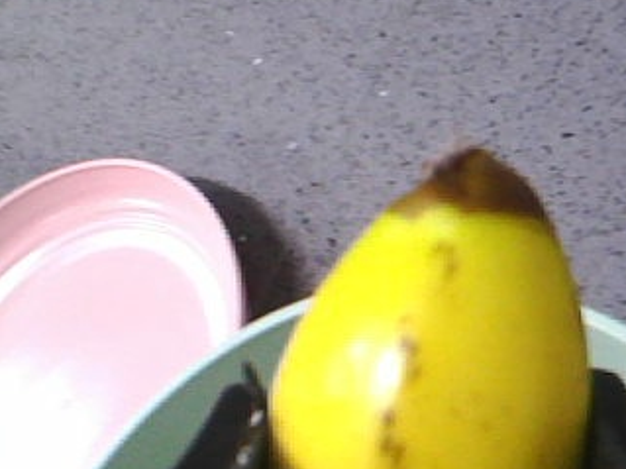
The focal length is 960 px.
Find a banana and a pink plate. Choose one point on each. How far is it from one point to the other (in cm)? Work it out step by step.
Banana: pixel (428, 391), depth ~ 8.7 cm
Pink plate: pixel (85, 293), depth ~ 40.3 cm
Difference across the image ~ 13.1 cm
Depth difference = 40.3 - 8.7 = 31.6 cm
Total distance = sqrt(difference across the image**2 + depth difference**2) = sqrt(13.1**2 + 31.6**2) = 34.2 cm
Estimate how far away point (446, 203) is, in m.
0.096
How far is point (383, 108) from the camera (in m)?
0.381
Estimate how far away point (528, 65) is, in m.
0.357
